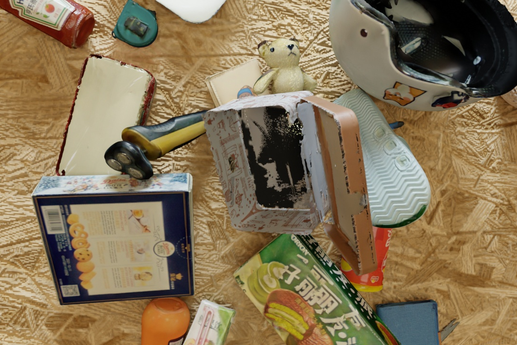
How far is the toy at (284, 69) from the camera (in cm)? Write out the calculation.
Opposite edges: (252, 86), (316, 85)
Real size across the view: about 9.1 cm
Size in the image = sqrt((316 - 252)^2 + (86 - 85)^2) = 64 px
Focal length: about 440 px
Distance = focal length * real size / size in the image = 440 * 9.1 / 64 = 62.6 cm
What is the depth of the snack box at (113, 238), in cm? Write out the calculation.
Opposite edges: (41, 236), (193, 236)
Real size across the view: about 20.1 cm
Size in the image = 193 - 41 = 152 px
Distance = focal length * real size / size in the image = 440 * 20.1 / 152 = 58.2 cm
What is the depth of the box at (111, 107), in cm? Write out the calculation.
Opposite edges: (123, 61), (92, 174)
Real size across the view: about 15.5 cm
Size in the image = sqrt((123 - 92)^2 + (174 - 61)^2) = 117 px
Distance = focal length * real size / size in the image = 440 * 15.5 / 117 = 58.3 cm
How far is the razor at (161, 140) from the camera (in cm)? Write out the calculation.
Opposite edges: (125, 173), (203, 110)
Real size across the view: about 13.2 cm
Size in the image = sqrt((203 - 125)^2 + (173 - 110)^2) = 100 px
Distance = focal length * real size / size in the image = 440 * 13.2 / 100 = 58.1 cm
